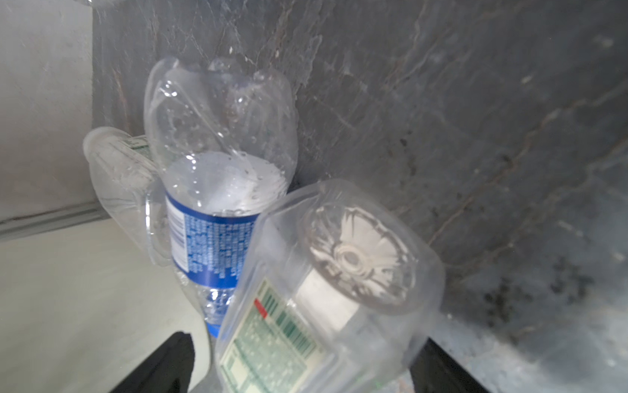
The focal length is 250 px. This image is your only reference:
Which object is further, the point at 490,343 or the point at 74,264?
the point at 74,264

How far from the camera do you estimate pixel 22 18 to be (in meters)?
0.244

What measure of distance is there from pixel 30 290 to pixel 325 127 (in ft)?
0.835

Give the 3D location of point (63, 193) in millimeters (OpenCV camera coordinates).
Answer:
(-473, -5, 448)

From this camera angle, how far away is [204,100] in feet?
0.292

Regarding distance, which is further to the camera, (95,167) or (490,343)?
(95,167)

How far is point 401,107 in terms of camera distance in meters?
0.096

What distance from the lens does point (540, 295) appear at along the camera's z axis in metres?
0.084

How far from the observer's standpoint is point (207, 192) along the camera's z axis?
0.096m

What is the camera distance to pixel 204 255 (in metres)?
0.108

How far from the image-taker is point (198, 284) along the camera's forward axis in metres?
0.118

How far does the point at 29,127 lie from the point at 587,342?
55.2 cm

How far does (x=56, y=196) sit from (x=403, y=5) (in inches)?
24.65

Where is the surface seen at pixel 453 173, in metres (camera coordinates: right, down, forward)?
(0.049, -0.007, 0.091)

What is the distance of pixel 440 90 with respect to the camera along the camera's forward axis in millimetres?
88

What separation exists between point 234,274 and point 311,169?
0.199ft

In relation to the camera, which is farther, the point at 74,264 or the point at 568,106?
the point at 74,264
